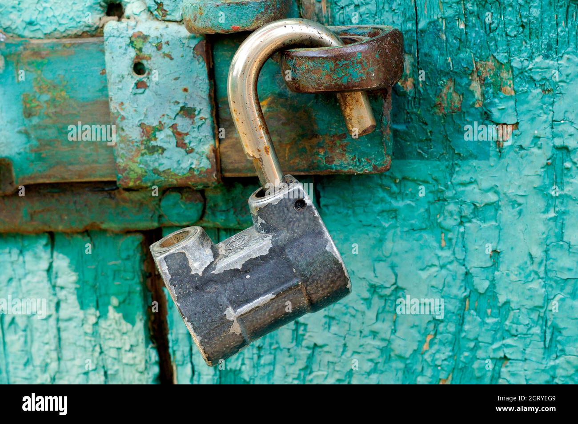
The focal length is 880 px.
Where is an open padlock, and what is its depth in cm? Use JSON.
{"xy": [275, 236], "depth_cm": 31.8}
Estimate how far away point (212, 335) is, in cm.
31.5
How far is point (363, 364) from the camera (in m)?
0.378
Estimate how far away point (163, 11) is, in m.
0.337
